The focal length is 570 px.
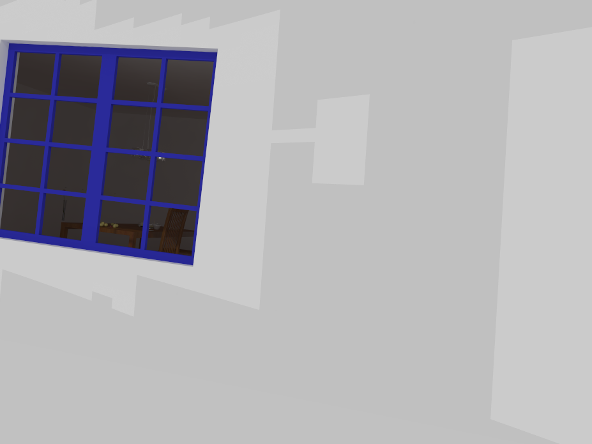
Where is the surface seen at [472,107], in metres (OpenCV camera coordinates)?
(1.03, -0.67, 3.28)

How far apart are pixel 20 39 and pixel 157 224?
10.6ft

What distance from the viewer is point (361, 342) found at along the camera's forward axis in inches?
135

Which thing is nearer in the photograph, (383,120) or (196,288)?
(383,120)

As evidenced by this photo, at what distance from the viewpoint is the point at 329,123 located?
3.48 metres

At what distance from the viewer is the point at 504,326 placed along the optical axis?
10.6 feet

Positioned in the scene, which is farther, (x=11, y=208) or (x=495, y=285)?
(x=11, y=208)

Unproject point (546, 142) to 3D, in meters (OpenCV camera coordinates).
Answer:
(1.41, -0.45, 3.17)

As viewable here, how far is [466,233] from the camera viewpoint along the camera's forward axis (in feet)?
10.7

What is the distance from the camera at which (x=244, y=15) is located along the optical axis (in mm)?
3634

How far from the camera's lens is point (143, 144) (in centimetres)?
958

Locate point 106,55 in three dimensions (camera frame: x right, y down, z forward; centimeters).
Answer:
(-133, -117, 398)

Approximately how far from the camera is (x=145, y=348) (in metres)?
3.77

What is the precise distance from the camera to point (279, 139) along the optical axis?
3.56 metres

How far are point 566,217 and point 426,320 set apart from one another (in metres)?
0.97

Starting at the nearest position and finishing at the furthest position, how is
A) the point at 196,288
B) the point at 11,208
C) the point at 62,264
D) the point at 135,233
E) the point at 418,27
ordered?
the point at 418,27
the point at 196,288
the point at 62,264
the point at 135,233
the point at 11,208

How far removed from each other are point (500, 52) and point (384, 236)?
4.09ft

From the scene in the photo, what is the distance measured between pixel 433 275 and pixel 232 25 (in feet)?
6.65

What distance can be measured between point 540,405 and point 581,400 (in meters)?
0.21

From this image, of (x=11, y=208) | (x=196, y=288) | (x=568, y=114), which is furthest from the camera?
(x=11, y=208)

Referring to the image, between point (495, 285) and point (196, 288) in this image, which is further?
point (196, 288)

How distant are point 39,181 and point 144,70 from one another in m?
3.41

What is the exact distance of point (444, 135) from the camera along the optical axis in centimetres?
331
